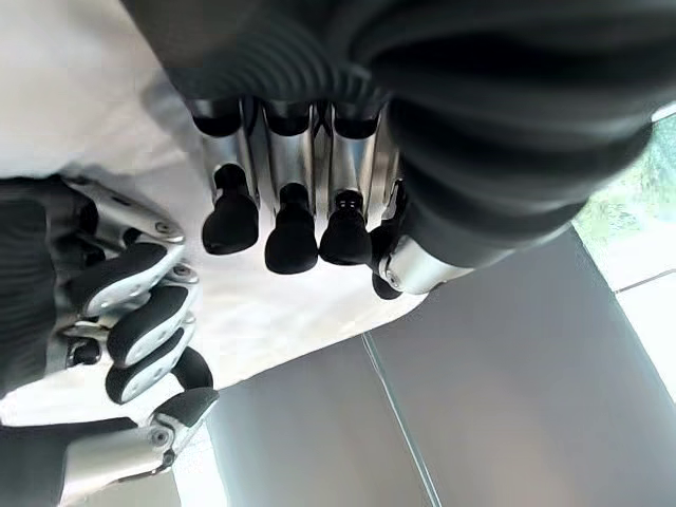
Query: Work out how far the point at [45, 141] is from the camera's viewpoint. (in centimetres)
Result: I'd say 10.5cm.
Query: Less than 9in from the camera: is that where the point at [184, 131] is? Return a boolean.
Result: True
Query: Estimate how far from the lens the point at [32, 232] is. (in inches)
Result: 4.2in, roughly.
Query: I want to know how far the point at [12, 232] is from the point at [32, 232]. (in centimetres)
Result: I get 0.5cm.
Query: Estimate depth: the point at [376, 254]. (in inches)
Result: 4.8in from the camera.
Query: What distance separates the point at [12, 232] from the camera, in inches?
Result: Somewhere near 4.0in.
